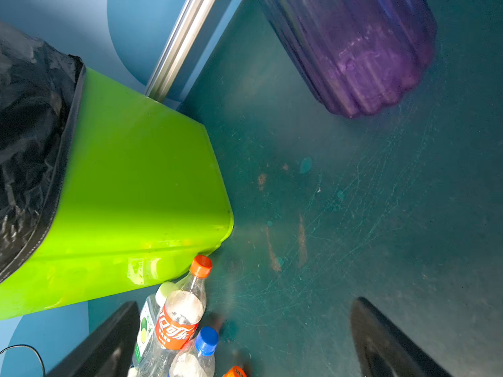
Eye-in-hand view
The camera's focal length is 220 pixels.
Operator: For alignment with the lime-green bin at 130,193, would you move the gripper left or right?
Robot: Left
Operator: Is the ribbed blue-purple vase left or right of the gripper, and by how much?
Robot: Right: 8.8 cm
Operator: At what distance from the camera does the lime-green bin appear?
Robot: About 24.2 cm
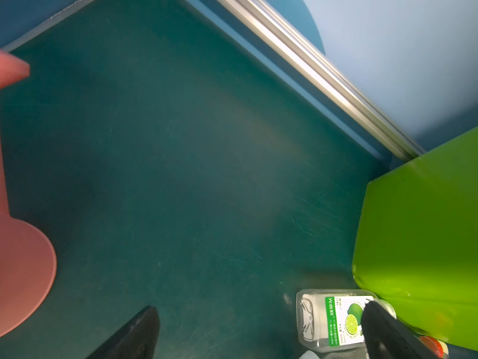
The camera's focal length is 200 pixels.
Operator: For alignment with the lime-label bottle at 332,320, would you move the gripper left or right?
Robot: Right
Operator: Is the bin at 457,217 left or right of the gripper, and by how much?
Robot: Right: 24.4 cm
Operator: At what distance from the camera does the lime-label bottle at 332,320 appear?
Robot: About 24.9 cm
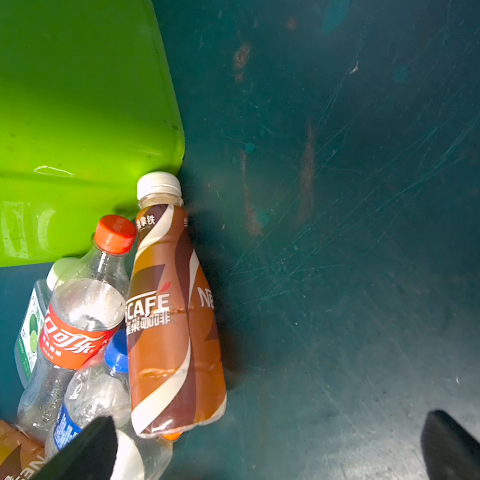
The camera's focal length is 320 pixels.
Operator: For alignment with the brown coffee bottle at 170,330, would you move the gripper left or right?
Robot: Left
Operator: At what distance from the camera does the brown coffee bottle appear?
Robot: About 19.5 cm
